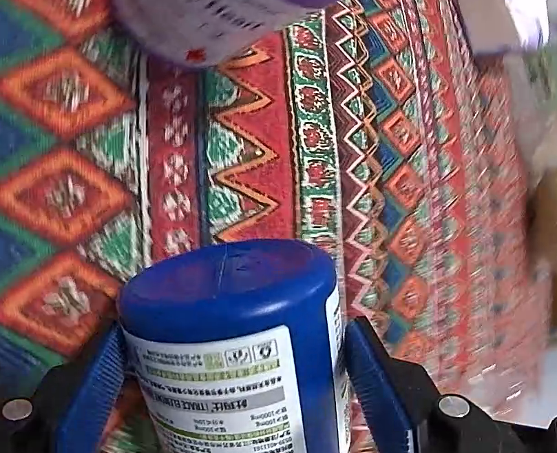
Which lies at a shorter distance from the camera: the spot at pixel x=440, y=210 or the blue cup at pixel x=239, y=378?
the blue cup at pixel x=239, y=378
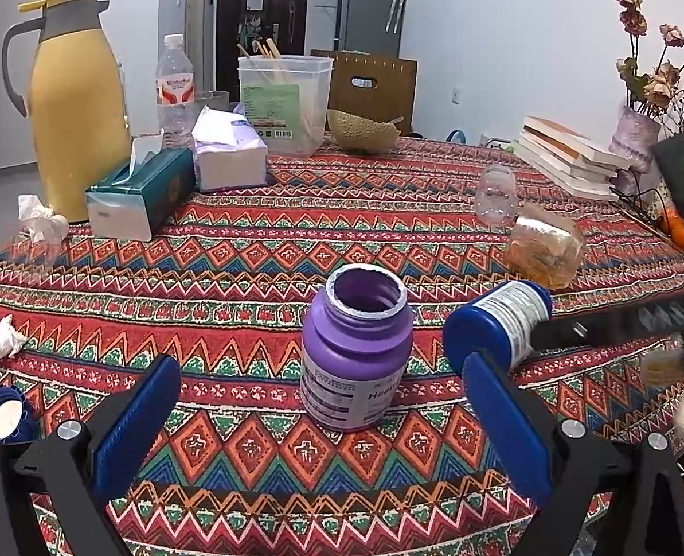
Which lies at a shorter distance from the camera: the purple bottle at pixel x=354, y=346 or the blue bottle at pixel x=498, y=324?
the purple bottle
